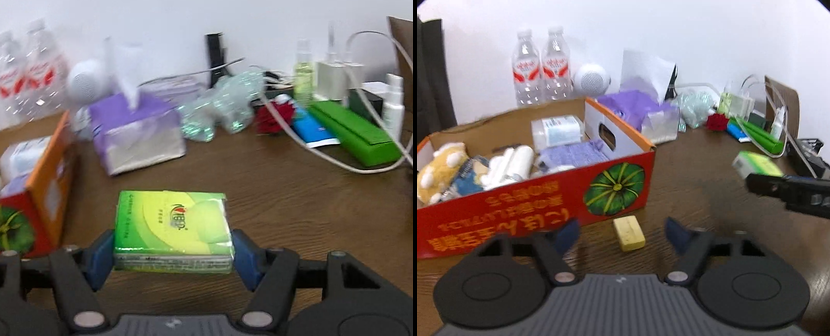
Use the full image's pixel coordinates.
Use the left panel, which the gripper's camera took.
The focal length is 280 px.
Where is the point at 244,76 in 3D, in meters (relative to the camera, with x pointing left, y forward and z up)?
(-0.056, 0.390, 0.128)

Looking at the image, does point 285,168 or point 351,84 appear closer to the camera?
point 285,168

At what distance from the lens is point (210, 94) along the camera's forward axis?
41.3 cm

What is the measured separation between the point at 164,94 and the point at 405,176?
357mm

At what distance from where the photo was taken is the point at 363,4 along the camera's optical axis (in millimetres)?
501

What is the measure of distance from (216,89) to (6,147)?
1.098 feet

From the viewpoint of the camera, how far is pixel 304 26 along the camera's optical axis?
1.659 ft

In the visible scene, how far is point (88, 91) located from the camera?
41.2cm

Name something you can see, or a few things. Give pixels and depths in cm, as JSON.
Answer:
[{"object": "green tissue pack", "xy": [172, 229], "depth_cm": 13.2}, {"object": "brown table", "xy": [289, 198], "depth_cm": 26.5}]

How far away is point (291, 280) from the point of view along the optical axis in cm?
7.7

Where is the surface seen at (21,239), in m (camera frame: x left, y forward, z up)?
(0.154, 0.198, -0.061)

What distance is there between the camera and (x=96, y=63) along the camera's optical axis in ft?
1.363

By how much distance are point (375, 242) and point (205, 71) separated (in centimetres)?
40.0

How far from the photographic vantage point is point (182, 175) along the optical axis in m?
0.318

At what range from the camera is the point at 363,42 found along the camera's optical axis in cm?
54.1

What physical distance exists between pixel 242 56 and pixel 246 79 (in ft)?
0.495

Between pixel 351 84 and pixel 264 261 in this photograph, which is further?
pixel 351 84

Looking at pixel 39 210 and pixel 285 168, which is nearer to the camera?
pixel 39 210
